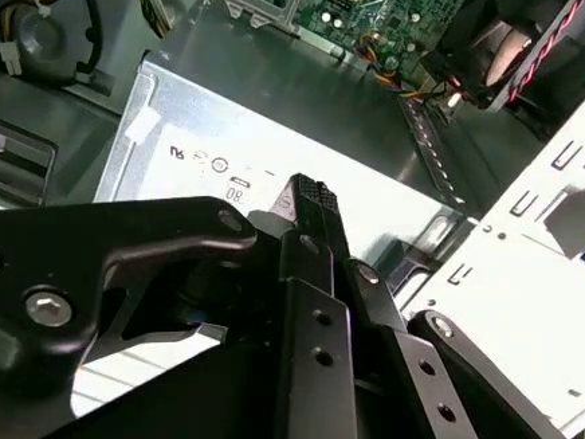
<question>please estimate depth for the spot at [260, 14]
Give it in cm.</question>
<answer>29.1 cm</answer>
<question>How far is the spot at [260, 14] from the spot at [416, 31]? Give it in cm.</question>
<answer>9.4 cm</answer>
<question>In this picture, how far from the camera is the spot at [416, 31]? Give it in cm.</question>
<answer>31.8 cm</answer>
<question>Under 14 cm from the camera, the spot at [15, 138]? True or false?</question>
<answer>false</answer>
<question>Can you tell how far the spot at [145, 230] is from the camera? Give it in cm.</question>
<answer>9.7 cm</answer>
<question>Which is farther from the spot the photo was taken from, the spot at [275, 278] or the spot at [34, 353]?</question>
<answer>the spot at [275, 278]</answer>
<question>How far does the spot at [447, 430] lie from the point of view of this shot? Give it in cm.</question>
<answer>7.9 cm</answer>
